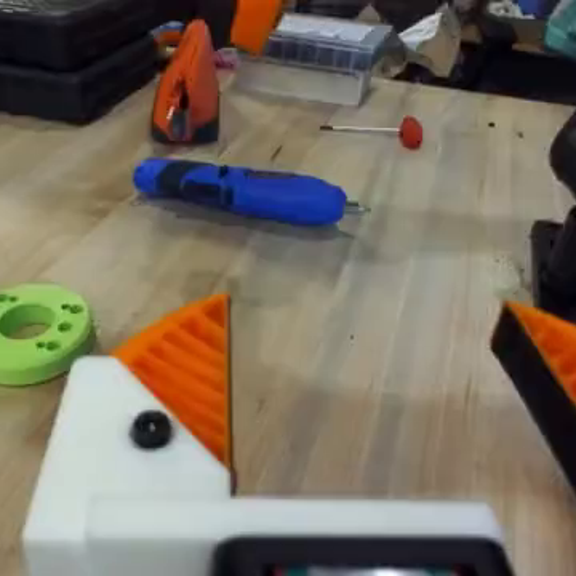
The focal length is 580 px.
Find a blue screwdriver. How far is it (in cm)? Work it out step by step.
Pixel: (296, 199)
Edge pixels: (134, 172), (365, 210)
Apparent size = √((365 − 134)² + (210 − 172)²) = 234 px
Actual size ≈ 23.0 cm
Depth = focal length × actual size ÷ apparent size = 580 × 23.0 ÷ 234 = 57.0 cm
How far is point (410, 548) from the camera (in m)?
0.098
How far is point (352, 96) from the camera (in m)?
0.803
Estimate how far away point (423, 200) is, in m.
0.603
